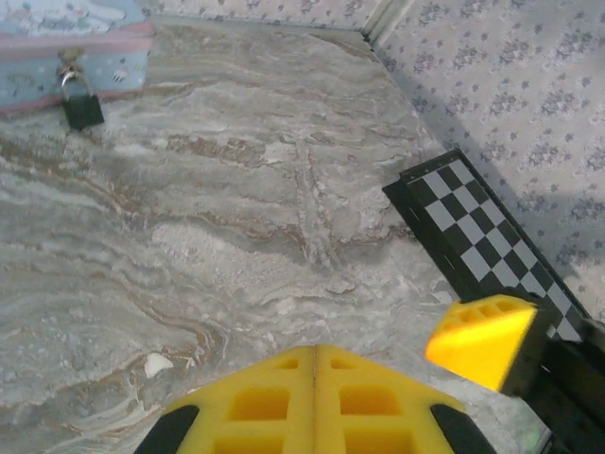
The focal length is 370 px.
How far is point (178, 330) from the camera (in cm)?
32.4
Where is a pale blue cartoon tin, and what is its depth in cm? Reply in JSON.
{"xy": [108, 32], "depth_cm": 35.1}
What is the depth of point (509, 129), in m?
0.67
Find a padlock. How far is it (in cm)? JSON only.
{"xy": [82, 108], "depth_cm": 36.0}
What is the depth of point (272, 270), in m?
0.40
